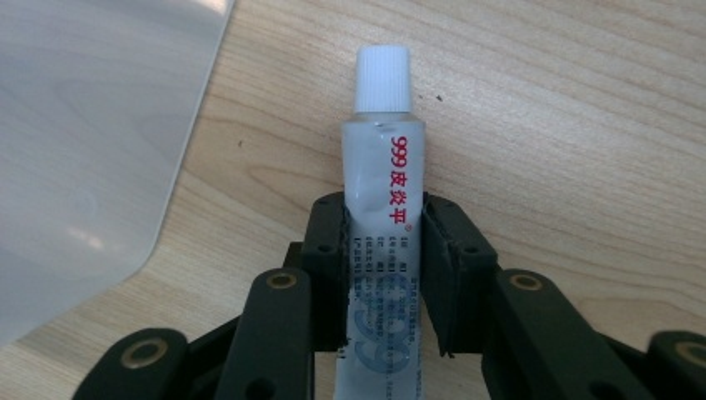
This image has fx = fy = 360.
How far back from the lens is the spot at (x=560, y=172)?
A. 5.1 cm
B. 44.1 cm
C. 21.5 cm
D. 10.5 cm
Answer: D.
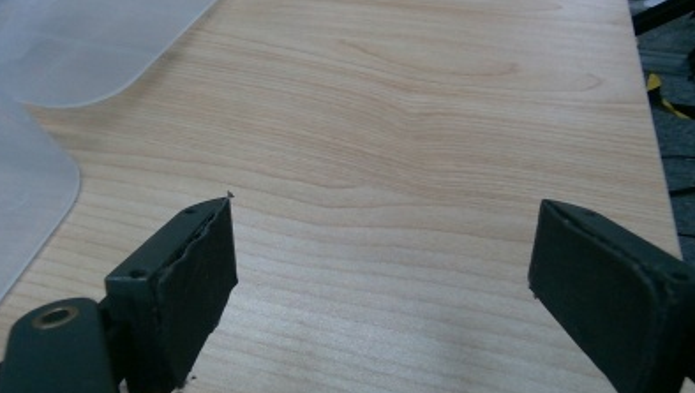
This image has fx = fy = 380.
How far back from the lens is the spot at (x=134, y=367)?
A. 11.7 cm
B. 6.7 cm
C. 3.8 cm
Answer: B.
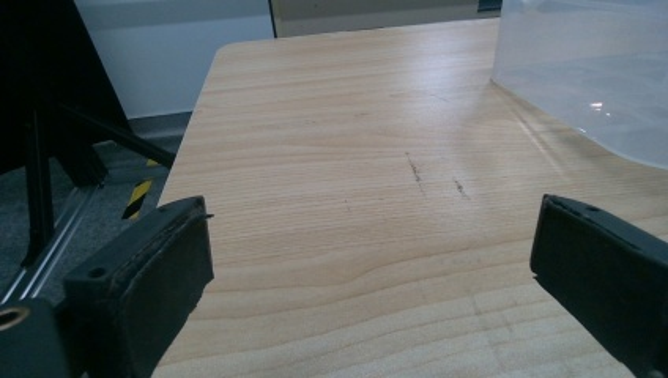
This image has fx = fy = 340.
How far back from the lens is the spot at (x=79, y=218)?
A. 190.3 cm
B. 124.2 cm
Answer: B.
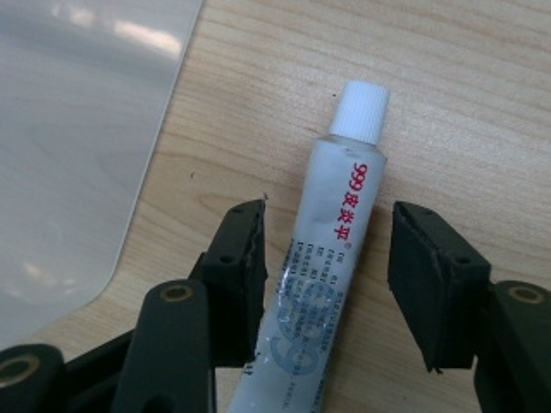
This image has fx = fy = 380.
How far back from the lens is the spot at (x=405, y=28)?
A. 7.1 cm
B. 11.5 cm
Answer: B.
